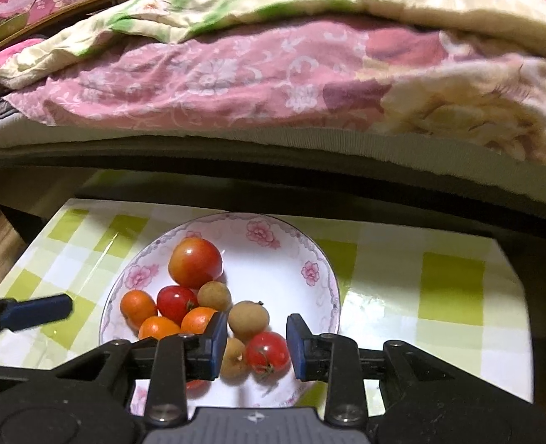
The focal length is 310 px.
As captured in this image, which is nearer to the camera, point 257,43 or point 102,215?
point 257,43

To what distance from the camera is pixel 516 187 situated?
0.18 metres

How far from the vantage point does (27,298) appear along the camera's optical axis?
277mm

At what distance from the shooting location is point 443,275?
220mm

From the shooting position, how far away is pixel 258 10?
0.22 meters

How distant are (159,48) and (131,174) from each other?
0.481 feet

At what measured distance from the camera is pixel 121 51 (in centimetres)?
27.6

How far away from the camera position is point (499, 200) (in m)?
0.20

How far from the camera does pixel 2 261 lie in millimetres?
737

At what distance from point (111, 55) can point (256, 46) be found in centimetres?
18.6

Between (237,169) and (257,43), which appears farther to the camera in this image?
(237,169)

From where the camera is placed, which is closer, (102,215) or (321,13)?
(321,13)

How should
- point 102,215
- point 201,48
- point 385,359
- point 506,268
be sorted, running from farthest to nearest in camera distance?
point 102,215 > point 201,48 > point 506,268 > point 385,359

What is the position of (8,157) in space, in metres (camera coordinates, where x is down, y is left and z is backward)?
(-0.150, 0.541, -0.457)

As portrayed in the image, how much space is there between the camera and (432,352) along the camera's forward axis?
18.6 cm

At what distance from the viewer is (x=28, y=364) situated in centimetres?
21.5

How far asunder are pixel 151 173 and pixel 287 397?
0.846 ft

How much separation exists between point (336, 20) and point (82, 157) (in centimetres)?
35.6

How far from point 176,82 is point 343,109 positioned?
0.483 feet

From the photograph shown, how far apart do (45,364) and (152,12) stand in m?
0.38

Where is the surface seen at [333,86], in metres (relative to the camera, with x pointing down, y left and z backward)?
(-0.086, -0.038, -0.180)

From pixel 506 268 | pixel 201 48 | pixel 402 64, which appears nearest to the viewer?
pixel 402 64

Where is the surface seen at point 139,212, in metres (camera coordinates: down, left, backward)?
(-0.014, 0.157, -0.343)
